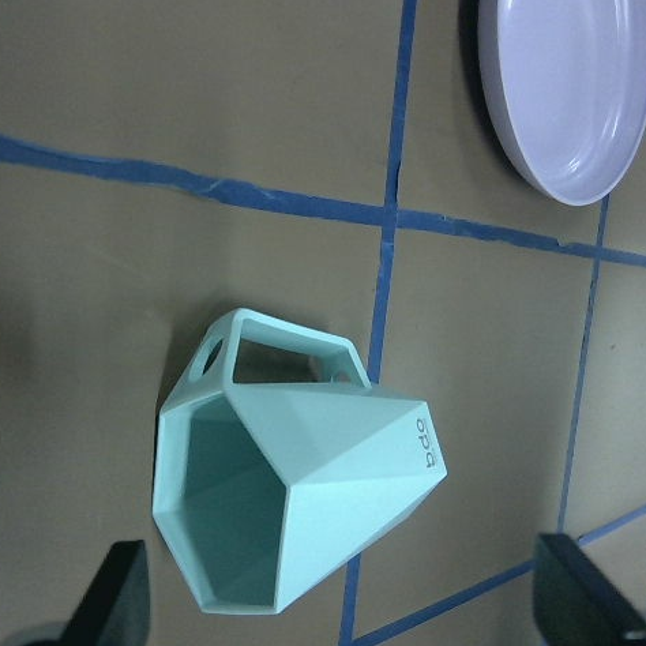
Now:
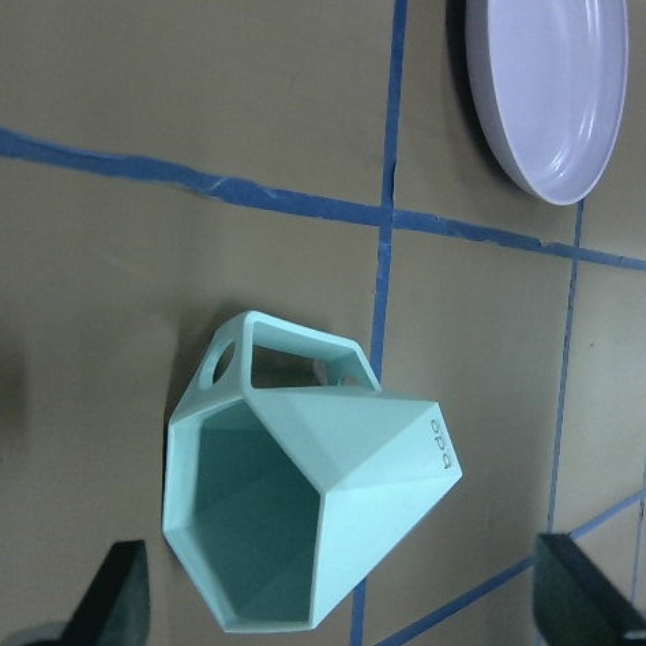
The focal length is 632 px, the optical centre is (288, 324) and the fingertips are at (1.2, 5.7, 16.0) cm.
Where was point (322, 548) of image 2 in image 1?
[287, 539]
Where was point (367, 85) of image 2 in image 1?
[371, 87]
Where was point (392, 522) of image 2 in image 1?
[366, 517]
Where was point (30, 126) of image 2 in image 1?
[30, 133]
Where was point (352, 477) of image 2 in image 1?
[322, 472]
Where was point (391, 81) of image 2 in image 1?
[398, 82]
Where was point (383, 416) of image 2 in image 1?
[363, 414]
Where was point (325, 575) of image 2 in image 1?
[290, 565]
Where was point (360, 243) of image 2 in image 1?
[360, 242]
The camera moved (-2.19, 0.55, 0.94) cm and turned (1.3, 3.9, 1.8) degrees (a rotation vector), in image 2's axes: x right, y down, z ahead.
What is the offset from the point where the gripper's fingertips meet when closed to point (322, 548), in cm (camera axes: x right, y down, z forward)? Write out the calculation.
In image 1: (287, 539)
Lens distortion: small
Without the rotation = (287, 539) rotated by (-1.3, -3.9, -1.8) degrees = (251, 556)
Parallax in x = 251 - 322 = -71 px
Pixels from centre = 251 - 288 = -37 px
Depth = (focal length * move right - pixels from centre * move ahead) / parallax = (632 * (-2.19) - (-37) * 0.94) / (-71) = (-1384.08 - (-34.78)) / (-71) = -1349.3 / (-71) = 19.0 cm
Right of the camera = (x - centre x) * depth / focal length = (322 - 288) * 19.0 / 632 = 1.0 cm
Down from the camera = (y - centre y) * depth / focal length = (548 - 324) * 19.0 / 632 = 6.7 cm
Offset = (right, down, depth) - fingertips = (1.0, 6.7, 19.0) - (1.2, 5.7, 16.0) = (-0.2, 1.0, 3.0) cm
Would the fingertips close on that exact spot? no
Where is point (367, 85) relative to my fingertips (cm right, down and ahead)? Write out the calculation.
In image 1: (371, 87)
Lens distortion: small
Without the rotation = (371, 87) rotated by (-1.3, -3.9, -1.8) degrees = (320, 103)
Parallax in x = 320 - 367 = -47 px
Pixels from centre = 320 - 288 = 32 px
Depth = (focal length * move right - pixels from centre * move ahead) / parallax = (632 * (-2.19) - 32 * 0.94) / (-47) = (-1384.08 - 30.08) / (-47) = -1414.16 / (-47) = 30.1 cm
Right of the camera = (x - centre x) * depth / focal length = (367 - 288) * 30.1 / 632 = 3.8 cm
Down from the camera = (y - centre y) * depth / focal length = (85 - 324) * 30.1 / 632 = -11.4 cm
Offset = (right, down, depth) - fingertips = (3.8, -11.4, 30.1) - (1.2, 5.7, 16.0) = (2.6, -17.1, 14.1) cm
Would the fingertips close on that exact spot? no
